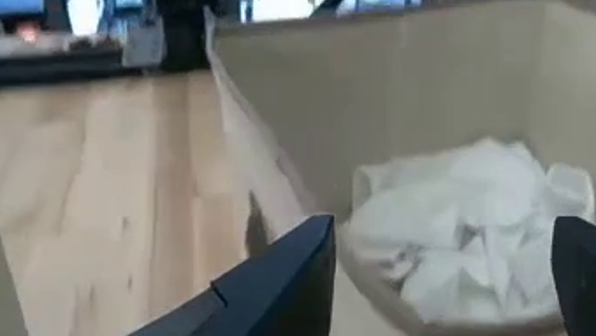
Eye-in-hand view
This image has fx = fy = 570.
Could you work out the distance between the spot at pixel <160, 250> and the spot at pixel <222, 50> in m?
Around 0.201m.

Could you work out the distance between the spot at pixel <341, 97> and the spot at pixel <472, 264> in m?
Around 0.161m.

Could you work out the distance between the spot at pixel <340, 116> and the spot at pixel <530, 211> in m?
Around 0.167m.

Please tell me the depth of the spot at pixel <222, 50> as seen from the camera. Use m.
It's roughly 0.381m from the lens.

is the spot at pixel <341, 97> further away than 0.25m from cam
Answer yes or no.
Yes

